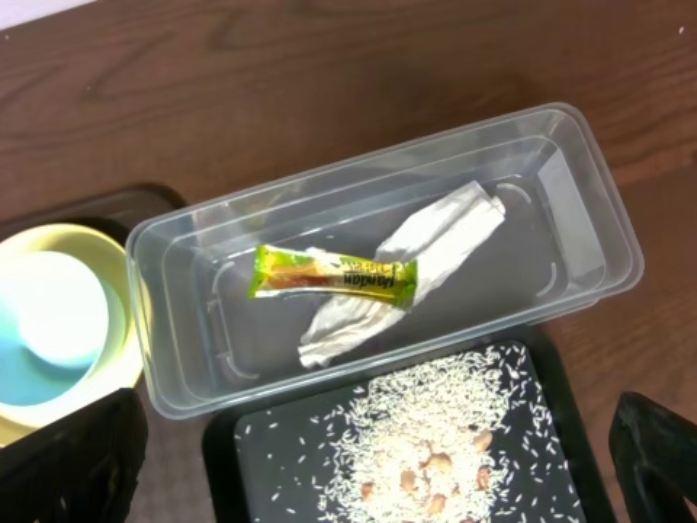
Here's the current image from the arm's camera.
- axial distance tip to the black tray near 228,478: 0.191 meters.
- range to the white napkin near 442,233 from gripper tips: 0.295 meters.
- the black tray near 228,478 horizontal side vs hand: Left.
